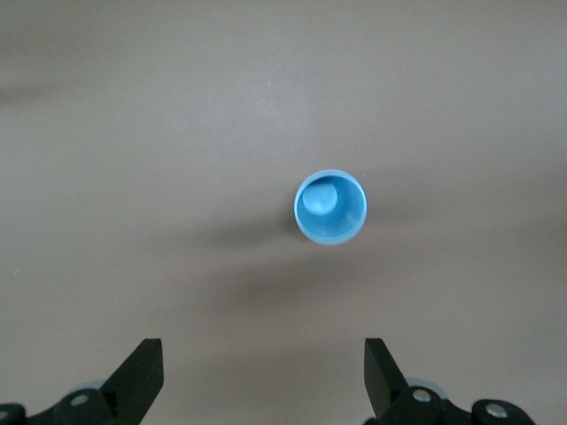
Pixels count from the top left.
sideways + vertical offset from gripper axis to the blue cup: 72 mm to the right; 46 mm up.
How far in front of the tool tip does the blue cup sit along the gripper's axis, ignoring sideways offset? 329 mm.
